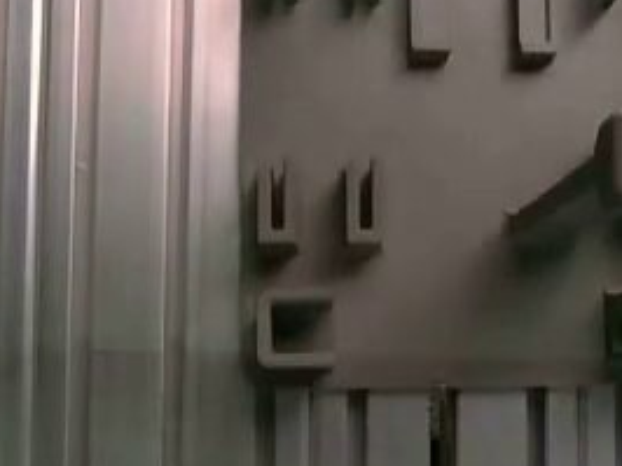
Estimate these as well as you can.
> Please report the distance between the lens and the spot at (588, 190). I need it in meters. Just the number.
0.288
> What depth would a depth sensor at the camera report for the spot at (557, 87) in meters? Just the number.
0.410
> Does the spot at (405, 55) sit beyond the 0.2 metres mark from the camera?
yep
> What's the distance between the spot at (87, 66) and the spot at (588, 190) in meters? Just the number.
0.232
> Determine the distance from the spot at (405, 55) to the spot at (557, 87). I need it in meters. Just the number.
0.068
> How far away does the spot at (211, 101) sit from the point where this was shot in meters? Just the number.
0.415
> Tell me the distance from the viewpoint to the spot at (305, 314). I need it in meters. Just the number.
0.375
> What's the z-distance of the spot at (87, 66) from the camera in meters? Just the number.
0.419
